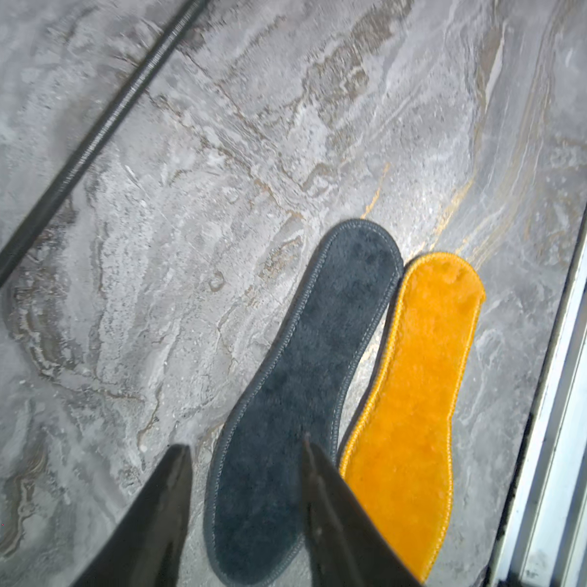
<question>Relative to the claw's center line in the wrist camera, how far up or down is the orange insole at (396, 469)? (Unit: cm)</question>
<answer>13.1 cm down.</answer>
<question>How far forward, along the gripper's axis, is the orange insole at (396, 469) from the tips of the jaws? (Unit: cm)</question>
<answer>About 8.8 cm.</answer>
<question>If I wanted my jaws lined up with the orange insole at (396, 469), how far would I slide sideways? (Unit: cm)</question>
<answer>10.6 cm right.</answer>
